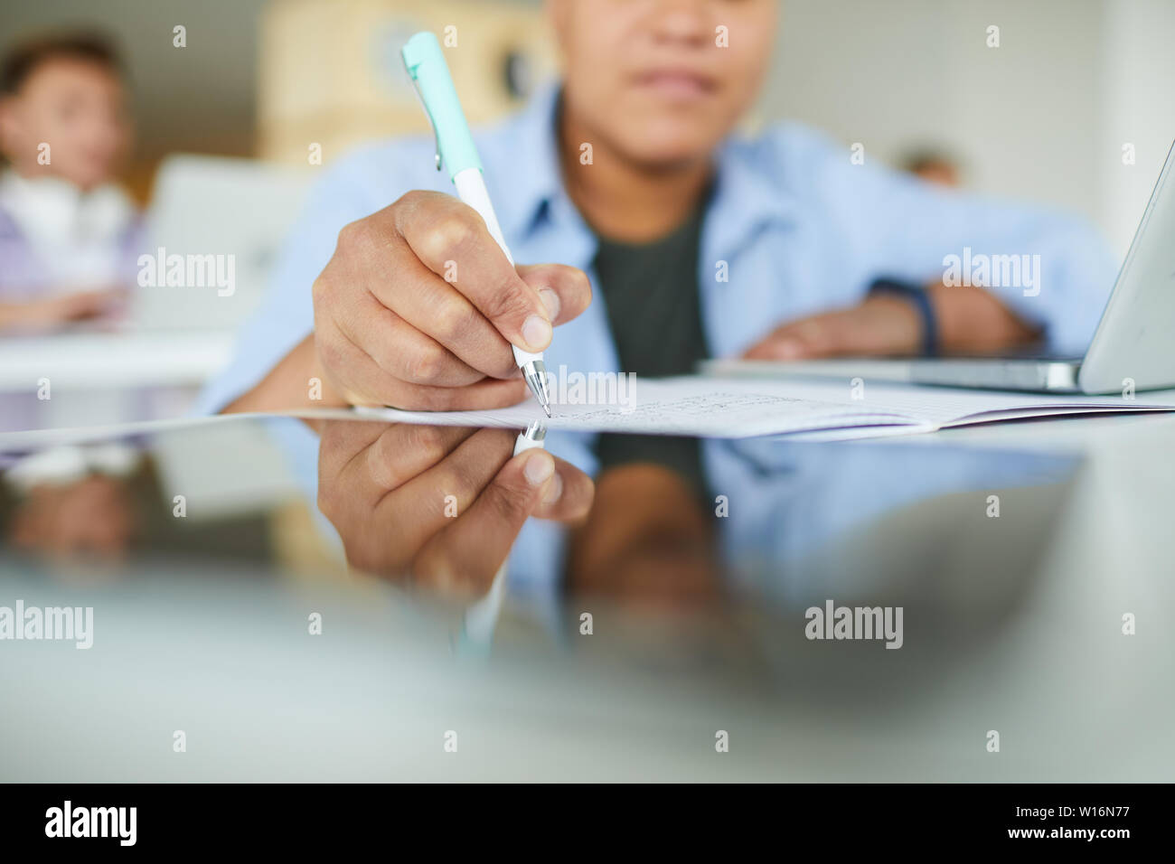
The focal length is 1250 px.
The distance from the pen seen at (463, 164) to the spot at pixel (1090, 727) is 28.6 centimeters.
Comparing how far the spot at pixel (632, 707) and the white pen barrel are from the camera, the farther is the white pen barrel.
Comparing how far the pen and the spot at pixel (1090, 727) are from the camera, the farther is the pen.
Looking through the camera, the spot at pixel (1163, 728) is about 27.9 centimeters away.
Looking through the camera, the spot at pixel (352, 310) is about 45.9 centimeters away.
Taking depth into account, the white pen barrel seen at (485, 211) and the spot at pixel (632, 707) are 22.9 centimeters apart.
